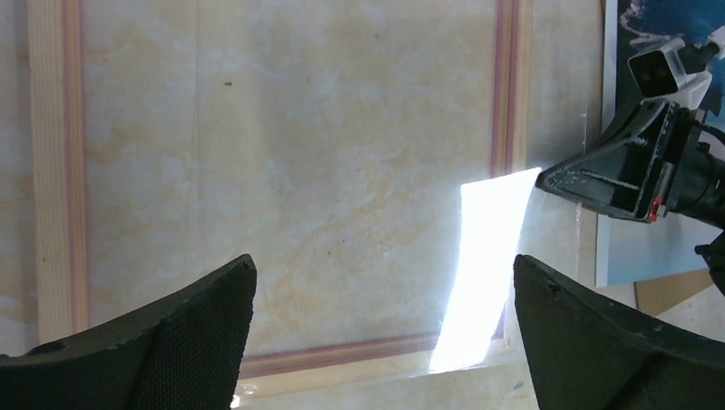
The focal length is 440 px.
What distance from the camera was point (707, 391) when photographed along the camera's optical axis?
0.056m

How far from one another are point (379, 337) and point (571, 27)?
1.068 ft

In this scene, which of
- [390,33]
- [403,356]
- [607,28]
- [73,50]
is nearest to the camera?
[73,50]

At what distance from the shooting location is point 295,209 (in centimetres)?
31.2

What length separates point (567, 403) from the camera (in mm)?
101

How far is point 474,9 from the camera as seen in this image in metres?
0.355

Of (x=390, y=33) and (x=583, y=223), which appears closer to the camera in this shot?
(x=390, y=33)

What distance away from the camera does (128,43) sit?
0.268 metres

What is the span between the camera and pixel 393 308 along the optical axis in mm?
347

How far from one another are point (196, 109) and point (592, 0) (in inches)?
14.43

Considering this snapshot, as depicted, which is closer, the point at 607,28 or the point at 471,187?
the point at 471,187

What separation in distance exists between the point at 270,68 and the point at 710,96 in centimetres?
48.6

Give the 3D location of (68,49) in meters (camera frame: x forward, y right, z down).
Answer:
(0.257, -0.167, -0.089)

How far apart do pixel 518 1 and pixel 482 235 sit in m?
0.204

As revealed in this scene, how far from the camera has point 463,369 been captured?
376 mm

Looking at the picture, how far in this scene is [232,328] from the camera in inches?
4.94

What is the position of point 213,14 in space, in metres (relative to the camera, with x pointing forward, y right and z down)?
(0.284, -0.094, -0.121)
